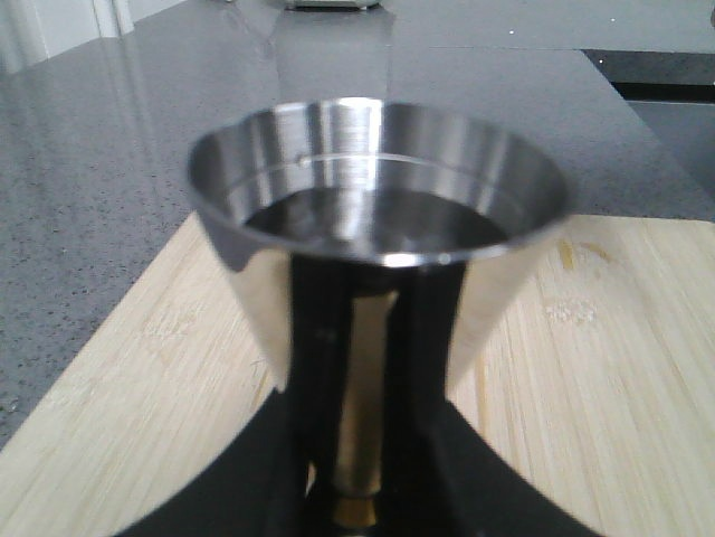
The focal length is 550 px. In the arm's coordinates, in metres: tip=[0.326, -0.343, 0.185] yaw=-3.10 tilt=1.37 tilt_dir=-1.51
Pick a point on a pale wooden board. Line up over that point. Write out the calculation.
Pale wooden board: pixel (589, 388)
Going straight down, the gripper lands at: (356, 402)
Offset right in the picture ≈ 0.077 m
Offset up in the picture ≈ 0.054 m
Picture right, in the arm's axes = (cos(yaw), sin(yaw)) = (cos(-3.10), sin(-3.10)) = (-0.999, -0.042)
Picture up, in the arm's axes = (-sin(yaw), cos(yaw)) = (0.042, -0.999)
Move = offset right × picture right + offset up × picture up = 0.077 × (-0.999, -0.042) + 0.054 × (0.042, -0.999) = (-0.075, -0.057) m
Target = tip + move = (0.326, -0.343) + (-0.075, -0.057) = (0.251, -0.400) m
Length of the move = √((-0.075)² + (-0.057)²) = 0.094 m
Lined up to begin with (within 0.02 m)? 0.094 ≥ 0.02, so no
